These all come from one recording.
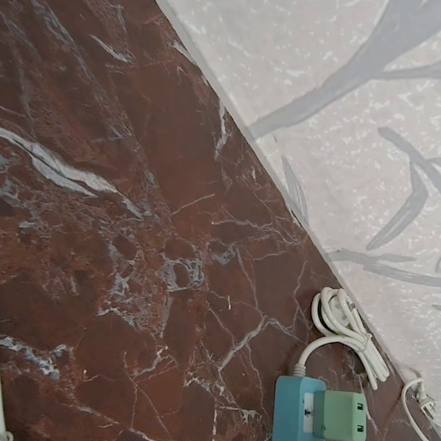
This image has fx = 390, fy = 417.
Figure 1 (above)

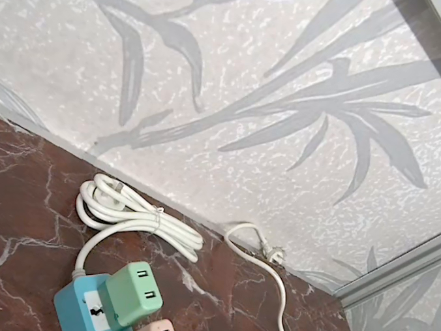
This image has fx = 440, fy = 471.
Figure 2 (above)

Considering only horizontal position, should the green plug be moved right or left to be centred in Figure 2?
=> Right
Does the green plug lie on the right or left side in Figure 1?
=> Right
